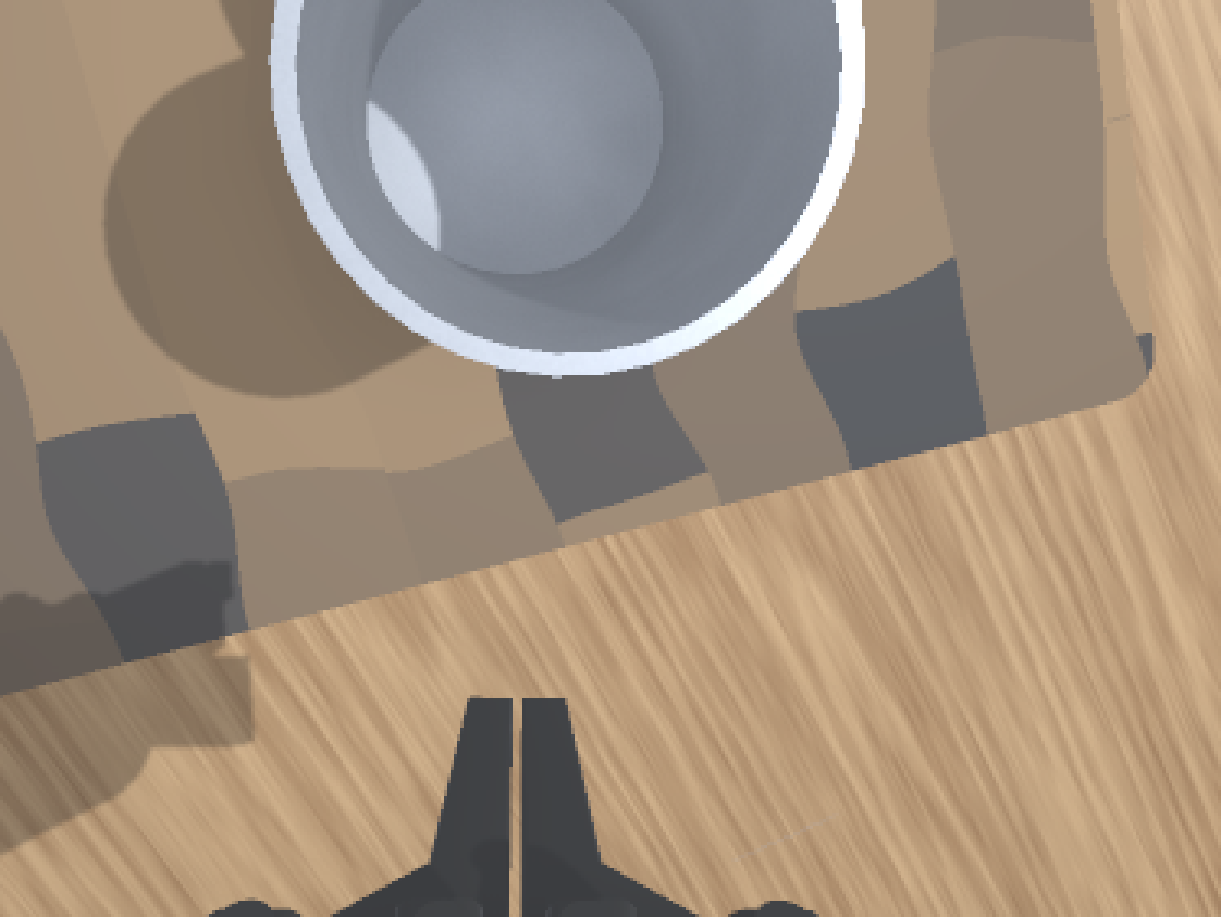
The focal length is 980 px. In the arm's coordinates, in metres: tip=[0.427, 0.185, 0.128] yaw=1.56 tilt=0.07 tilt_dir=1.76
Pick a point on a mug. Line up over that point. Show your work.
Mug: pixel (566, 60)
Spot straight below the gripper: (480, 439)
Error right in the image ~ 0.019 m
Error up in the image ~ 0.088 m
Image right, in the arm's axes = (cos(yaw), sin(yaw)) = (cos(1.56), sin(1.56)) = (0.011, 1.000)
Image up, in the arm's axes = (-sin(yaw), cos(yaw)) = (-1.000, 0.011)
Move = error right * image right + error up * image up = 0.019 * (0.011, 1.000) + 0.088 * (-1.000, 0.011) = (-0.088, 0.020) m
Goal = tip + move = (0.427, 0.185) + (-0.088, 0.020) = (0.339, 0.205) m
Distance to move = sqrt((-0.088)**2 + 0.020**2) = 0.090 m
Lined up to begin with (within 0.02 m)? 0.090 >= 0.02, so no
